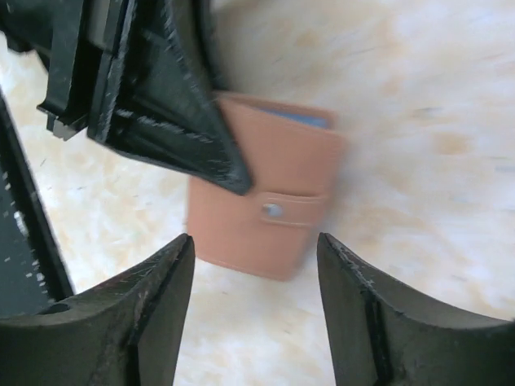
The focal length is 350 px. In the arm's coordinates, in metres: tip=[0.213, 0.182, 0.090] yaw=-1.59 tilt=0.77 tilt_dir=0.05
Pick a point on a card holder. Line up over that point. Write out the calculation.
Card holder: pixel (251, 229)
Where the gripper would land: (264, 217)
Error right in the picture: about -0.008 m
Error up in the picture: about -0.008 m
Picture right, in the arm's axes = (cos(yaw), sin(yaw)) = (cos(-1.59), sin(-1.59)) = (-0.019, -1.000)
Picture up, in the arm's axes = (-sin(yaw), cos(yaw)) = (1.000, -0.019)
Move = error right * picture right + error up * picture up = -0.008 * (-0.019, -1.000) + (-0.008) * (1.000, -0.019) = (-0.008, 0.008) m
New position = tip + move = (0.213, 0.182) + (-0.008, 0.008) = (0.205, 0.190) m
Distance to move = sqrt((-0.008)^2 + 0.008^2) = 0.011 m
Already lined up (within 0.02 m)? 0.011 < 0.02, so yes
